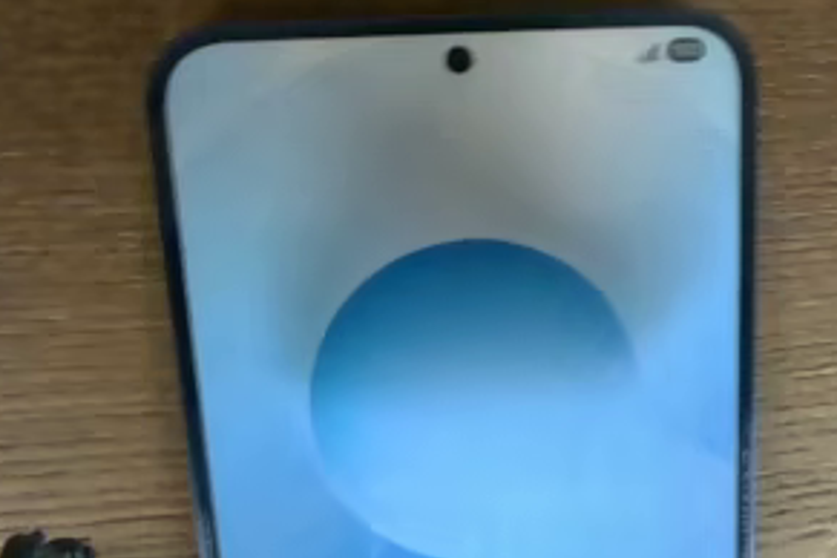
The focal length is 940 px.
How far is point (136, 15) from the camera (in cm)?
11.9
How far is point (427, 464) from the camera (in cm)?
12.6
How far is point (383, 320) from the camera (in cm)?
12.2
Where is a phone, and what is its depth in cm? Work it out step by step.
Location: (455, 188)
Edge pixels: (185, 392), (749, 392)
Apparent size = 749 - 185 = 564 px
Physical size ≈ 7.6 cm
Distance from the camera = focal length × physical size / apparent size = 940 × 7.6 / 564 = 12.7 cm
